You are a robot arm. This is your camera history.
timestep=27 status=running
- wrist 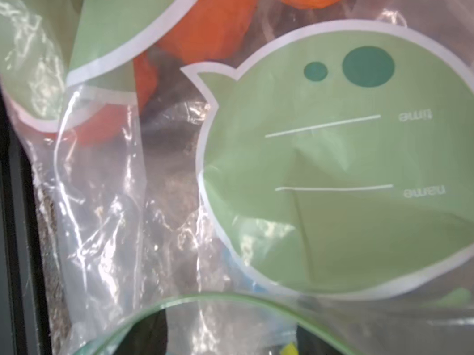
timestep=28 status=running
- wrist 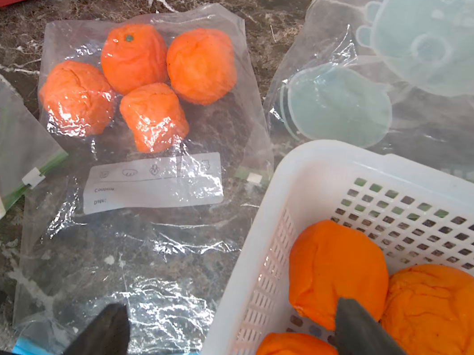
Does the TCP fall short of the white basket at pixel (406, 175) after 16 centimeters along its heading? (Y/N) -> N
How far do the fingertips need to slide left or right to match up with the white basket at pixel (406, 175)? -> Right 11.0 centimeters
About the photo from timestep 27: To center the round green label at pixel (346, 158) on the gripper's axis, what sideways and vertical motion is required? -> Right 3.6 centimeters and up 4.2 centimeters
